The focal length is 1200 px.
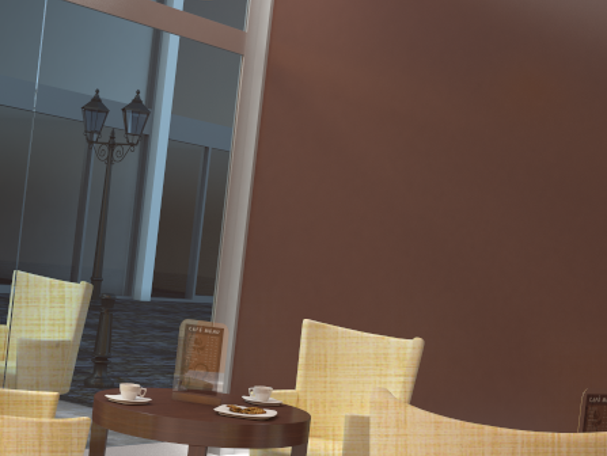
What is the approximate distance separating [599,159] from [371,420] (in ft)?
11.0

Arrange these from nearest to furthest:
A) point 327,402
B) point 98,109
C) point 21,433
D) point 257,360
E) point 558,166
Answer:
1. point 21,433
2. point 327,402
3. point 558,166
4. point 98,109
5. point 257,360

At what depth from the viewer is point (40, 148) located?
637 cm

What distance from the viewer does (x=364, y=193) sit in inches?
277

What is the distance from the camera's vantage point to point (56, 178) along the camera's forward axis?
6467 mm

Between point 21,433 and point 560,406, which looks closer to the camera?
point 21,433

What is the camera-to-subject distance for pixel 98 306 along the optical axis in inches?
266

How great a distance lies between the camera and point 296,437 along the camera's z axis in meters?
4.67

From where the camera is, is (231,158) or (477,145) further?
(231,158)

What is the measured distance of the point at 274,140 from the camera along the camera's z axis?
24.6ft

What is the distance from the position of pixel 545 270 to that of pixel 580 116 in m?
0.82

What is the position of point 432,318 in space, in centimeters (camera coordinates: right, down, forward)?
(72, 50, 667)

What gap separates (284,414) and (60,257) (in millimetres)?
2163

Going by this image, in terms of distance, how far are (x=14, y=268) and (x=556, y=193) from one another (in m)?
2.83

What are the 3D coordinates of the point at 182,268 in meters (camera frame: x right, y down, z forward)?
(-0.72, 0.24, 7.27)

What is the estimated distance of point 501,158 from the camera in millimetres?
6475

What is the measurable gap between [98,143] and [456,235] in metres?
2.03

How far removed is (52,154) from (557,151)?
104 inches

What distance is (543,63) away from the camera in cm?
635

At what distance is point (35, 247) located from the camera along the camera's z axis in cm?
640

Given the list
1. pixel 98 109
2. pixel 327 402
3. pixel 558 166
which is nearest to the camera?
pixel 327 402

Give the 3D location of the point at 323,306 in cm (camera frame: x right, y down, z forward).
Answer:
(12, 47, 716)

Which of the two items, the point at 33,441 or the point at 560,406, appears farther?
the point at 560,406
